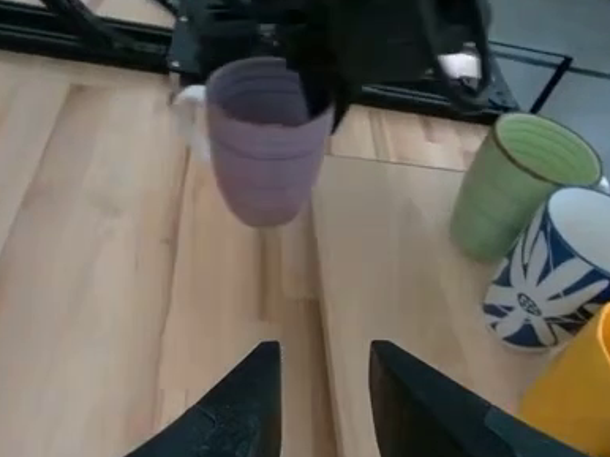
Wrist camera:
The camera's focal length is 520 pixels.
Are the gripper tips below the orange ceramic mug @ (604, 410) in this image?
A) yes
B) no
B
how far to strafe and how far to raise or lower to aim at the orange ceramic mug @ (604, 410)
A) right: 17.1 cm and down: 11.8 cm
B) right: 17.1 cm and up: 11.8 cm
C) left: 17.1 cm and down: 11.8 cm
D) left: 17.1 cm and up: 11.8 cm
A
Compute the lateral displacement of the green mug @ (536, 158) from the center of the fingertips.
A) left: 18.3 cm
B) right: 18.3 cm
B
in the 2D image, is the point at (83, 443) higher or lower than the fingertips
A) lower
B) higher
A
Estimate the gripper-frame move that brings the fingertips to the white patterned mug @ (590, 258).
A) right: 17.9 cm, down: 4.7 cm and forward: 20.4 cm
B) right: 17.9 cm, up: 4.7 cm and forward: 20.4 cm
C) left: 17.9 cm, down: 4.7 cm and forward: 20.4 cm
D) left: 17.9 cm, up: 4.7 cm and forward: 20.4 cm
A
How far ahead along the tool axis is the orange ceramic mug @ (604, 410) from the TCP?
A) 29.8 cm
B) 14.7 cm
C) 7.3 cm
B
